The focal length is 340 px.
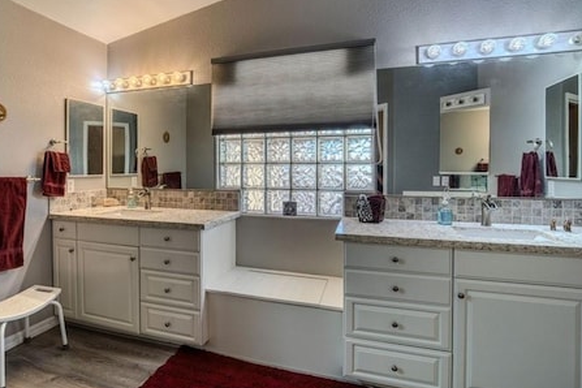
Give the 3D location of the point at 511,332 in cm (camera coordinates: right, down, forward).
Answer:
(102, 64, 179)

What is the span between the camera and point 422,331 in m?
1.88

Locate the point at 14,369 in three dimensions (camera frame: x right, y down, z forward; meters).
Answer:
(-1.71, 1.08, 2.00)

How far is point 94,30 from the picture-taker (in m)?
2.59

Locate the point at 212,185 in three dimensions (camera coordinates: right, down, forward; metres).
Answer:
(-0.66, -0.08, 2.73)

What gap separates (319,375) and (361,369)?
312 millimetres

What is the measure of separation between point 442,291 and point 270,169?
1.40 metres

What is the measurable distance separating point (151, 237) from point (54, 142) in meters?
1.17

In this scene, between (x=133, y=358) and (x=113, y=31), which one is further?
(x=113, y=31)

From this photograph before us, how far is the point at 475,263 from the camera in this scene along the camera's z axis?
180cm

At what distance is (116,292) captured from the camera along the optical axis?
91.4 inches

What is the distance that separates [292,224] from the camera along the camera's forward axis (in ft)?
8.51

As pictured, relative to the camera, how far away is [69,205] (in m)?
2.59

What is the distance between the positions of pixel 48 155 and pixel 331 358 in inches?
94.9

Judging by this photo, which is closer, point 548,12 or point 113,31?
point 548,12

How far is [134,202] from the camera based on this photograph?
2.81 meters

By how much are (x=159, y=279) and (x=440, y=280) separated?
169 cm

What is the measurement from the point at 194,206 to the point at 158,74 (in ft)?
3.84

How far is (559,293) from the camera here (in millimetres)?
1740

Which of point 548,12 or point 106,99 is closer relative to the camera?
point 548,12

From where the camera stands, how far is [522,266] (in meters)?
1.75
